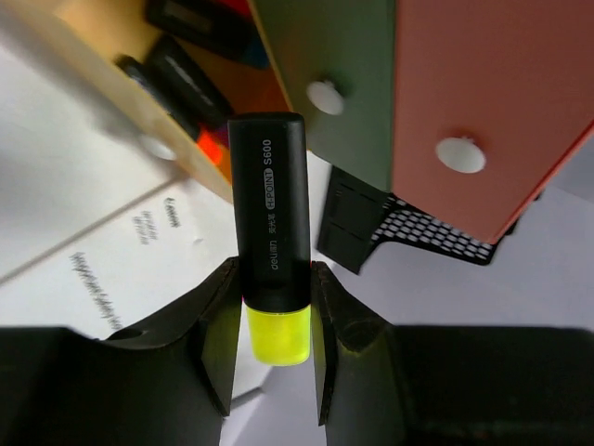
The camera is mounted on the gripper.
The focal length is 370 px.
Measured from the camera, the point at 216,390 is 10.2 cm away.
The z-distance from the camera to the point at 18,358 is 3.5 cm.
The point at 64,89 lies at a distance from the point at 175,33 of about 7.0 cm.
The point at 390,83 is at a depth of 15.7 cm.
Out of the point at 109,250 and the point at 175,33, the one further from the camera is the point at 109,250.
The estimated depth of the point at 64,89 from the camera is 19.2 cm.
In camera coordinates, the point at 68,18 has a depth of 17.5 cm.
